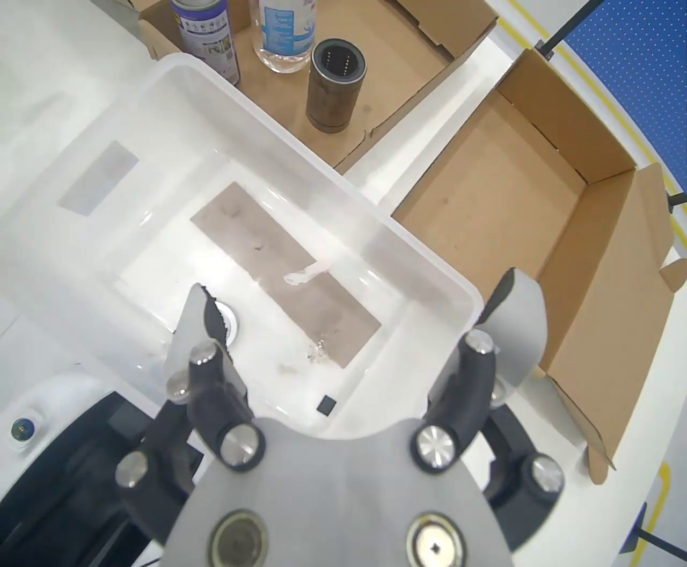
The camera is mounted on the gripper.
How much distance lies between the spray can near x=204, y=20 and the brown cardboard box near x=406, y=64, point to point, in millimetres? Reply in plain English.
approx 242 millimetres
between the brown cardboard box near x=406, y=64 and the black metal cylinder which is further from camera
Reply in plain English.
I'd go with the brown cardboard box.
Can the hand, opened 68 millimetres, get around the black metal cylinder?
yes
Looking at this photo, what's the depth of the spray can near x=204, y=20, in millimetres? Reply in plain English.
The depth is 188 millimetres.
